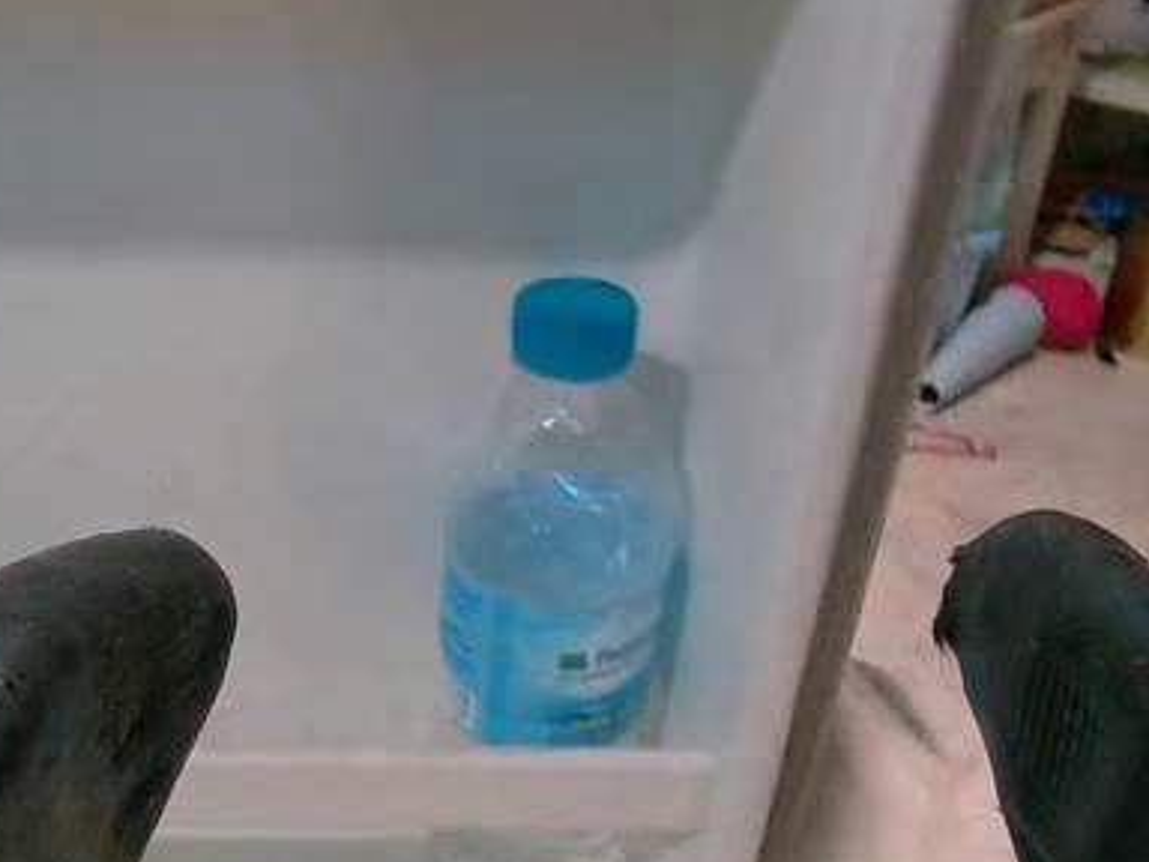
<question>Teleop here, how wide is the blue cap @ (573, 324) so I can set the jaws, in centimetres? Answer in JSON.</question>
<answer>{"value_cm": 2.9}</answer>
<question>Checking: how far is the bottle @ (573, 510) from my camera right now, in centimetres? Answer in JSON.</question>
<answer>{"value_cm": 30.0}</answer>
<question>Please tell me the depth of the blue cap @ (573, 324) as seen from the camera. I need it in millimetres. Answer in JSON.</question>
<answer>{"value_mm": 280}</answer>
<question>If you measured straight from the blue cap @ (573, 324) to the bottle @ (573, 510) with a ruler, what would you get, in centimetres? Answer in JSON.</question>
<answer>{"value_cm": 4.8}</answer>
